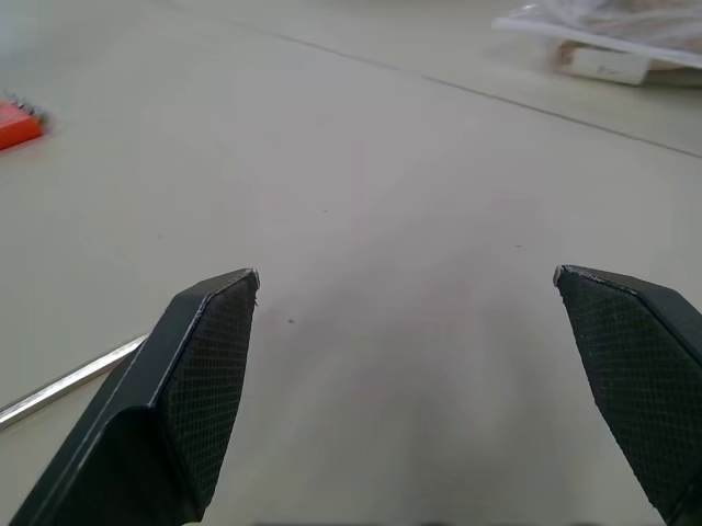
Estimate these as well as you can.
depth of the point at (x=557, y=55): 0.273 m
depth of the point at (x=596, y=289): 0.085 m
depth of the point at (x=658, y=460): 0.067 m
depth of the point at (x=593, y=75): 0.252 m
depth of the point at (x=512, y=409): 0.115 m
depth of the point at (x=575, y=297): 0.094 m
